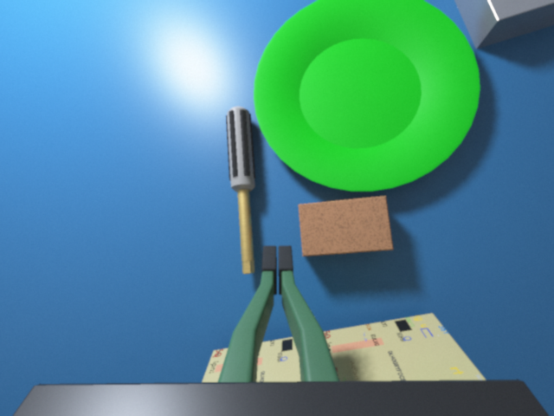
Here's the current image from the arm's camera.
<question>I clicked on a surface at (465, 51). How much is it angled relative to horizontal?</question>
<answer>12 deg</answer>
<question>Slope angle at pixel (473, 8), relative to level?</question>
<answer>90 deg</answer>
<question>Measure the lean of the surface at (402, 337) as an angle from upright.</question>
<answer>23 deg</answer>
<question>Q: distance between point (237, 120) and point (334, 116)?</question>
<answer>83 mm</answer>
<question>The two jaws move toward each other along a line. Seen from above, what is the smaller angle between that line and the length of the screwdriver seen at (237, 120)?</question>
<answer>86 deg</answer>
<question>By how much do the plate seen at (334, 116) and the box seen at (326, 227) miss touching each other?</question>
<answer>6 mm</answer>
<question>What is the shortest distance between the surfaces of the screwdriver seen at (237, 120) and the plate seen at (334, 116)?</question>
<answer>6 mm</answer>
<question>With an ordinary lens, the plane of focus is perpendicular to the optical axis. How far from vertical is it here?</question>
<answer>78 deg</answer>
